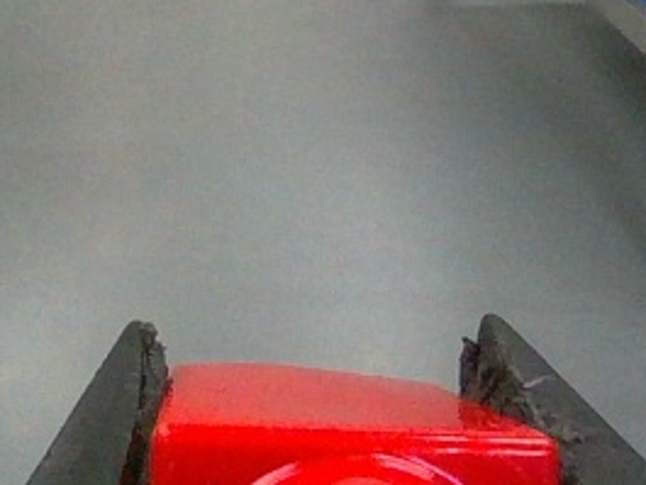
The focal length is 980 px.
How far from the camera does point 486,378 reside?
94mm

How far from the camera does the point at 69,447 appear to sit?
0.262ft

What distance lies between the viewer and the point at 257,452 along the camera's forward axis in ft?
0.251

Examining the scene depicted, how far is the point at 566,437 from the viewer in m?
0.081

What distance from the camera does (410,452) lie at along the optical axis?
0.257 feet

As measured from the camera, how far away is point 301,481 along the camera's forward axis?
0.245 ft

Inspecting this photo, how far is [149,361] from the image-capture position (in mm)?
91

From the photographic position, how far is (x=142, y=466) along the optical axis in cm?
7.8
